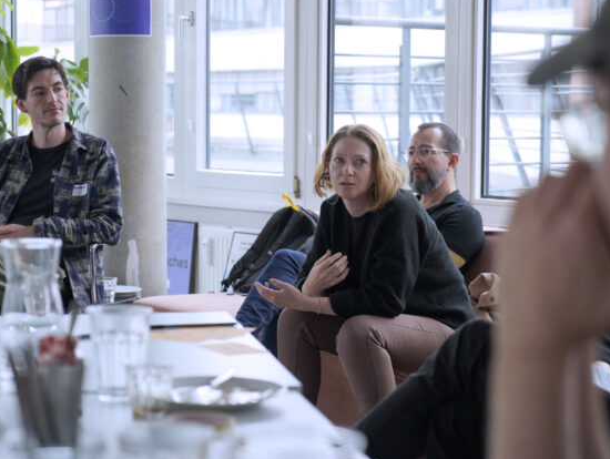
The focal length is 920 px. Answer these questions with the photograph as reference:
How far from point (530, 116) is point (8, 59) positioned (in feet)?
10.0

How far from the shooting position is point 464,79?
4.50 metres

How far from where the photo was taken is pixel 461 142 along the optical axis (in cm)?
425

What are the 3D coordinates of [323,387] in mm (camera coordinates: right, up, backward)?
(67, -576, -3343)

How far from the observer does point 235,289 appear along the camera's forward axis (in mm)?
4462

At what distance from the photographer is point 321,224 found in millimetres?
3332

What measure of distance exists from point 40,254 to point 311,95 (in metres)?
4.02

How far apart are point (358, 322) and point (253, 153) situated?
290 cm

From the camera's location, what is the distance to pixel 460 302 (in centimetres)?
312

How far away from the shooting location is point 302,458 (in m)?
0.71

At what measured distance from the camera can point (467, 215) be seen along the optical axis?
365 cm

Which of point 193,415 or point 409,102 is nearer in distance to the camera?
point 193,415

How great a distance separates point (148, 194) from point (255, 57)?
1219 millimetres

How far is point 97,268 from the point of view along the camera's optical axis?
3.63 meters

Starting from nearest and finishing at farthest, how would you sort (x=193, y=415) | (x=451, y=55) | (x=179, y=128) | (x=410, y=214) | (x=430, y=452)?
(x=193, y=415) → (x=430, y=452) → (x=410, y=214) → (x=451, y=55) → (x=179, y=128)

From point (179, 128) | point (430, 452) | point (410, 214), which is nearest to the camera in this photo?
point (430, 452)

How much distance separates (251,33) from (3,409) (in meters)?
4.55

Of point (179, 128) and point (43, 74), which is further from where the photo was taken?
point (179, 128)

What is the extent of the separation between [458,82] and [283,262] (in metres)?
1.38

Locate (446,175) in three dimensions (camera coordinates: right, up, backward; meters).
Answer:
(0.61, 0.23, -3.96)

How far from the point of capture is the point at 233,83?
18.9 feet

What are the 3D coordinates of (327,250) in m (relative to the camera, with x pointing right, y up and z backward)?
(0.08, -0.07, -3.30)

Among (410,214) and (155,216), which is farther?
(155,216)
